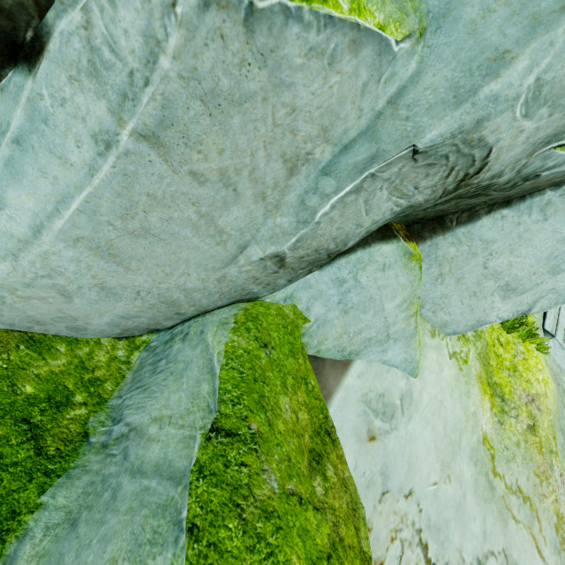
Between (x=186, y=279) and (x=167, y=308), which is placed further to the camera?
(x=167, y=308)

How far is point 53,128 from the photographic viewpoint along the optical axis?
928 millimetres

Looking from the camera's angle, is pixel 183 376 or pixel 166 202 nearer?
pixel 166 202

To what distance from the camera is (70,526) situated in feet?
3.50

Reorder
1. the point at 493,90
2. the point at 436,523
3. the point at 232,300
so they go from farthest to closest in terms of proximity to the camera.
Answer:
1. the point at 436,523
2. the point at 232,300
3. the point at 493,90

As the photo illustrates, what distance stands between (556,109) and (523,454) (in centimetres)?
319

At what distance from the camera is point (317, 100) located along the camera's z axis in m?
1.02

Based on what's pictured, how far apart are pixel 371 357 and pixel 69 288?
190 centimetres

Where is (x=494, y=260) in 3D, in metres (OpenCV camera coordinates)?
(1.66, -0.17, 2.21)

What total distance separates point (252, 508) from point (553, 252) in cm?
267

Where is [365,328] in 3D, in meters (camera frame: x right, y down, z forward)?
(0.59, 0.33, 2.01)

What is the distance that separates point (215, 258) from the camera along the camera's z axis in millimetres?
1425

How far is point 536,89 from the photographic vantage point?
3.16ft

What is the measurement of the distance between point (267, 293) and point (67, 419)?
1.27 m

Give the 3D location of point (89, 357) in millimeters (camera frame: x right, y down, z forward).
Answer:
(-1153, 446, 1688)

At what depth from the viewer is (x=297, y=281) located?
1938mm

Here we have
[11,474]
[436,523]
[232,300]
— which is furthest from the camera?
[436,523]

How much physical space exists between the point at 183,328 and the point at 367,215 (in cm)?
130

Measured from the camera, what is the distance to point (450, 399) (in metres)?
2.38

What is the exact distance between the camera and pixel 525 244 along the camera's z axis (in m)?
2.14

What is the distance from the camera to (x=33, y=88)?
0.89 metres

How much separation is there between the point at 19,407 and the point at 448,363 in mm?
2935

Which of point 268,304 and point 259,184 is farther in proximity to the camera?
point 268,304
